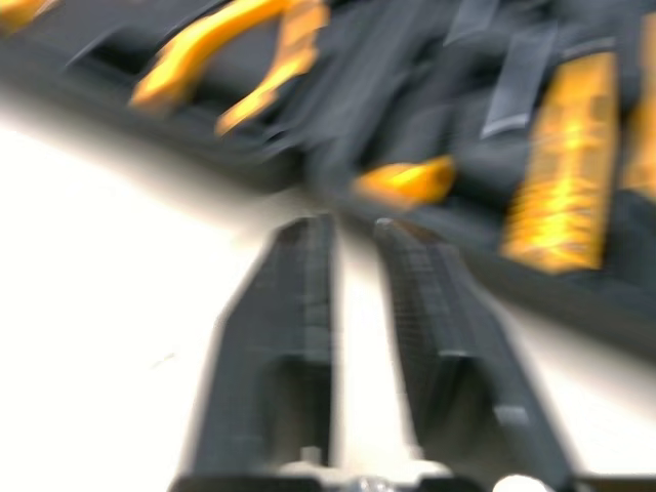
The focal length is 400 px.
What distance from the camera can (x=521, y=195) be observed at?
143 millimetres

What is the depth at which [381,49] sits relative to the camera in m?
0.19

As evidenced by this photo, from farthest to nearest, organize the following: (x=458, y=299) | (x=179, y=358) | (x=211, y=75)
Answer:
(x=211, y=75), (x=179, y=358), (x=458, y=299)

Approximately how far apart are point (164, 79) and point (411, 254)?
152 mm

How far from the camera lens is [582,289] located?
123 millimetres

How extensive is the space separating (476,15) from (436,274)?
189 millimetres

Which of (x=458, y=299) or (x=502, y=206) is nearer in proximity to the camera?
(x=458, y=299)

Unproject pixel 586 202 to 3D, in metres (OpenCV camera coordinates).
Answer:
(0.090, -0.015, 0.140)

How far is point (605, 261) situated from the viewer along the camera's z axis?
130 millimetres

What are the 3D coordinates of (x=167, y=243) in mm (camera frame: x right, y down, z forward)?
(-63, 0, 156)

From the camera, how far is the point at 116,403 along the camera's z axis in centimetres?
12.4

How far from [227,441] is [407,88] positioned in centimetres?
15.8

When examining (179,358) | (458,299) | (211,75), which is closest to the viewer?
(458,299)

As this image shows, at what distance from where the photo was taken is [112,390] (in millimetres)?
127

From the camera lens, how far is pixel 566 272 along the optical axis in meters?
0.13

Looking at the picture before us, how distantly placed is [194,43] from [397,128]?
10.4 cm

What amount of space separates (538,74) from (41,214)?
0.23 meters

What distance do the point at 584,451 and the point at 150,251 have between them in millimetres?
157

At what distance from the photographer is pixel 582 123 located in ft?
0.53

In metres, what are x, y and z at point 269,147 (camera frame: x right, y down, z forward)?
(-0.023, -0.037, 0.153)

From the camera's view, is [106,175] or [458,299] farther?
[106,175]

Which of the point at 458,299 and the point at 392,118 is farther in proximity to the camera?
the point at 392,118

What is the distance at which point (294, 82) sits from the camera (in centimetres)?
17.3
